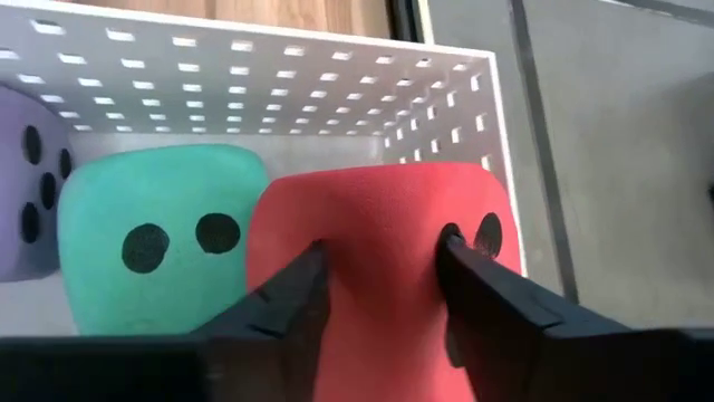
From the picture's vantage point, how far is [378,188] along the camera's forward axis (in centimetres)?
9.5

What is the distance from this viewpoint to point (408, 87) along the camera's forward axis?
0.189 m

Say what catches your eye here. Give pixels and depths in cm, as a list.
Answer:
- red die (379,236): 9.3 cm
- purple die (22,201): 13.8 cm
- teal die (157,246): 14.0 cm

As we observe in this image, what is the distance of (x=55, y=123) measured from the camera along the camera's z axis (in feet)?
0.551

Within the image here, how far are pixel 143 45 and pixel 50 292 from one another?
0.485 ft

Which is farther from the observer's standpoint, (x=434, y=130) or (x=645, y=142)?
(x=645, y=142)

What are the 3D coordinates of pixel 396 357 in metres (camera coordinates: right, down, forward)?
(0.010, 0.041, 0.094)

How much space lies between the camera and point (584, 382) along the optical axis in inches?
1.90

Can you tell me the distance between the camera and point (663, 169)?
5.867 feet

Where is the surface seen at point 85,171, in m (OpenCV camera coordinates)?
(-0.104, -0.010, 0.138)

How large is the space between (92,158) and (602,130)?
2.004m

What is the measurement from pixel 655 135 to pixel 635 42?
50.3cm

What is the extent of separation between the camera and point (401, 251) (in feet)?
0.302

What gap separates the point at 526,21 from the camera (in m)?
1.622

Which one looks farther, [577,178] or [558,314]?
[577,178]

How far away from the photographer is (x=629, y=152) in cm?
173.2

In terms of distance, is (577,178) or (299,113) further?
(577,178)

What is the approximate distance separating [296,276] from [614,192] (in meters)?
1.973
